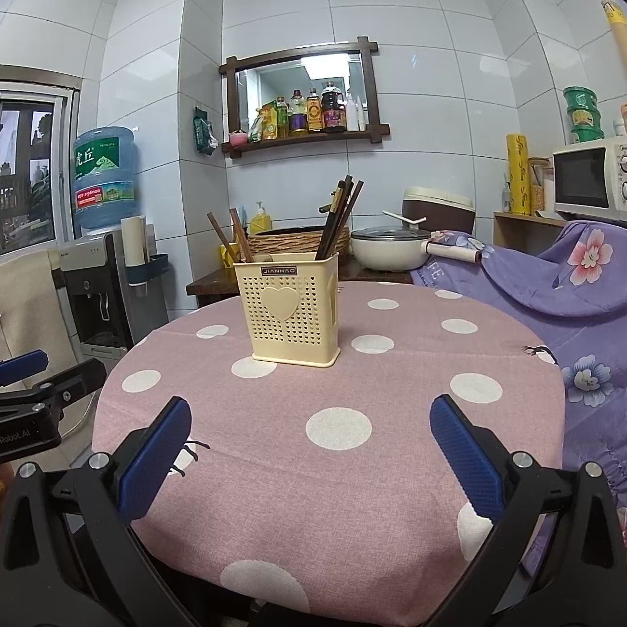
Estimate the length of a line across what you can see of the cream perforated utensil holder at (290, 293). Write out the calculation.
Real span ≈ 14.0 cm
Edge pixels: (244, 311), (336, 309)
Span in pixels = sqrt((336 - 244)^2 + (311 - 309)^2) = 92 px
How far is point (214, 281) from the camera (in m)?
1.065
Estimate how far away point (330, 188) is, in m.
1.286
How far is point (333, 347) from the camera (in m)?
0.441
